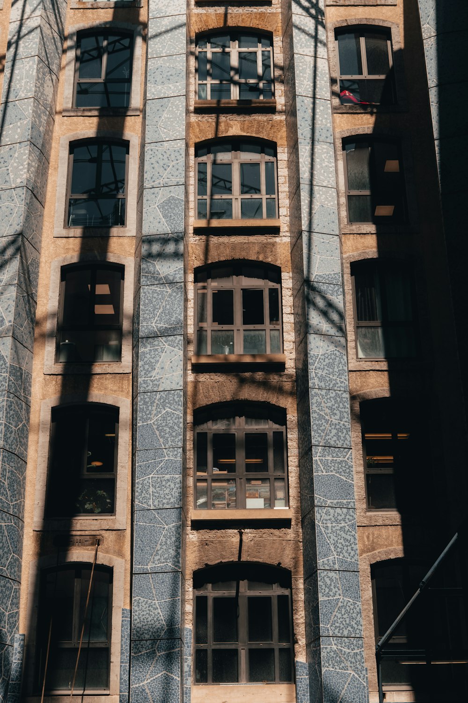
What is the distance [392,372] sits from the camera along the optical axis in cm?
1747

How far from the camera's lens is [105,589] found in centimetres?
1608

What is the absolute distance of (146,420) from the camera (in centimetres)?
1605

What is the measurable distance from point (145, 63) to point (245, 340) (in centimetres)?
859

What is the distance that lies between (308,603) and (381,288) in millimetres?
7706

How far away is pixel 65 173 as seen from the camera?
19484 millimetres

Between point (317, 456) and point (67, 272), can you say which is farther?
point (67, 272)

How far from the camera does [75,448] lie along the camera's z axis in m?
17.2

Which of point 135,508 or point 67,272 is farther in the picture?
point 67,272

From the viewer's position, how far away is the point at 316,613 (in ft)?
48.3

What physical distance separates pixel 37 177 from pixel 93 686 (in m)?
11.8

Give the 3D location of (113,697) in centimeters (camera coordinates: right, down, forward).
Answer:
(-245, 699, 1518)

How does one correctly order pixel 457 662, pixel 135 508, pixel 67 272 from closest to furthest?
pixel 457 662 → pixel 135 508 → pixel 67 272

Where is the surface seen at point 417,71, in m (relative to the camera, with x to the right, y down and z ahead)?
(5.01, -7.63, 20.48)

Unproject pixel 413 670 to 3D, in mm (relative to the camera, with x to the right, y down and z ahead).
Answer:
(3677, 6552, 15422)

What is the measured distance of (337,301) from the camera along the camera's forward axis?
1702 centimetres

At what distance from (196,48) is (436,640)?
53.9ft

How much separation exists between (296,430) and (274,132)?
26.4 ft

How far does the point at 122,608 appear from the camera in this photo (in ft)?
51.5

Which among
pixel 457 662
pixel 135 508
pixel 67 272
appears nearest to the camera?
pixel 457 662

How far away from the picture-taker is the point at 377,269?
18.7 metres

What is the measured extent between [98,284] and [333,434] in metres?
6.97
